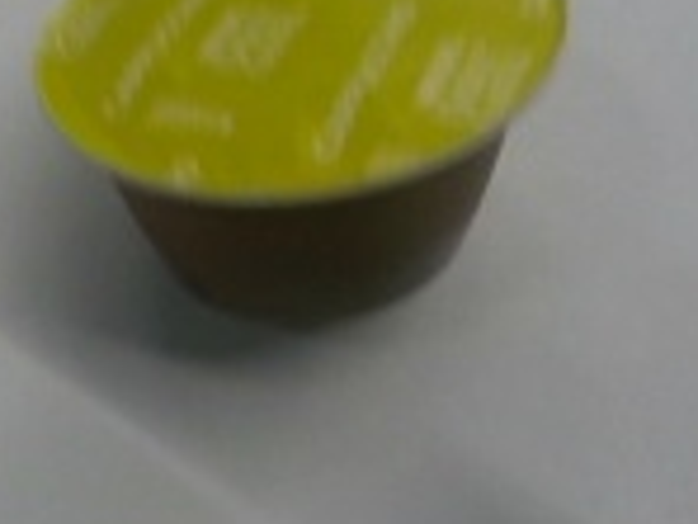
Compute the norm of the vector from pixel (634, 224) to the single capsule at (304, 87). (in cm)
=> 6.5
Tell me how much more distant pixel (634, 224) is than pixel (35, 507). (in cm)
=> 3.1
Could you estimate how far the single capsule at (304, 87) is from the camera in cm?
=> 9.8
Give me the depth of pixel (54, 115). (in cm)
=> 9.7
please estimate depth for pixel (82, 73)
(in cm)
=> 10.1
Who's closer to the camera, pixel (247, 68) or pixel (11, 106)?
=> pixel (247, 68)
